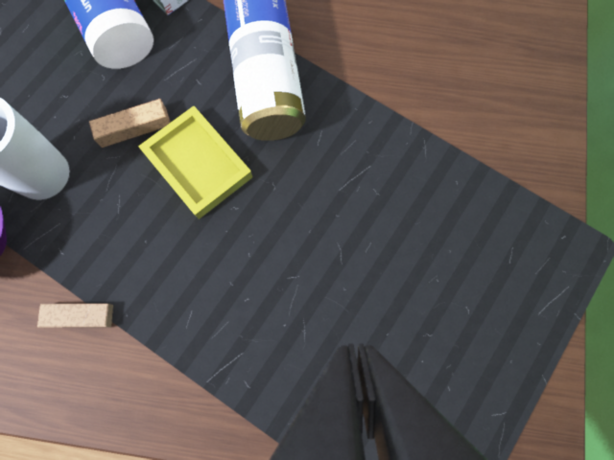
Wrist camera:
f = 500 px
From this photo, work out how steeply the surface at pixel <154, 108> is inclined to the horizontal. 0 deg
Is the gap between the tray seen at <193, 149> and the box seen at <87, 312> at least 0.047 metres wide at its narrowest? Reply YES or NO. YES
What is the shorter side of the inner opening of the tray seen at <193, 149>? 0.045 metres
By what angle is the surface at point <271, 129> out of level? 90 deg
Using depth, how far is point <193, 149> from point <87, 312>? 0.155 metres
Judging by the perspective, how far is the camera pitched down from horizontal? 75 deg
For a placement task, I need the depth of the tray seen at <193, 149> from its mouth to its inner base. 0.009 metres
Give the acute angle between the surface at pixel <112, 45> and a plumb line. 0 deg
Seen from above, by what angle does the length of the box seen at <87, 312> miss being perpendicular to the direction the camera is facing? 0 deg
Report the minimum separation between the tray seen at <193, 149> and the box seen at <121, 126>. 0.006 metres
